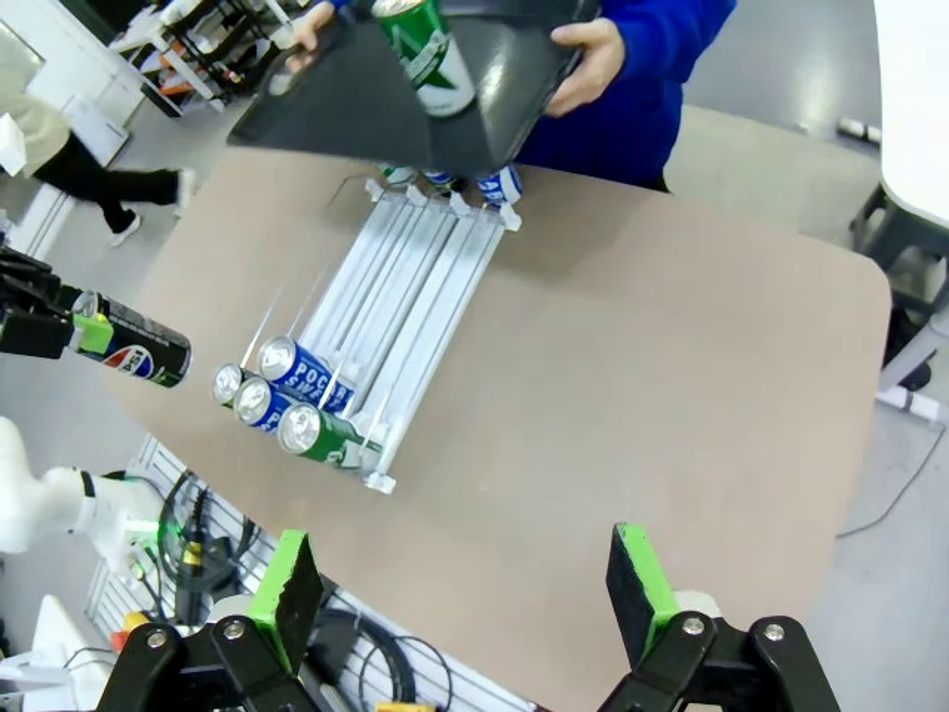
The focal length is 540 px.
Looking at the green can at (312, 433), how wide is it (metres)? 0.046 m.
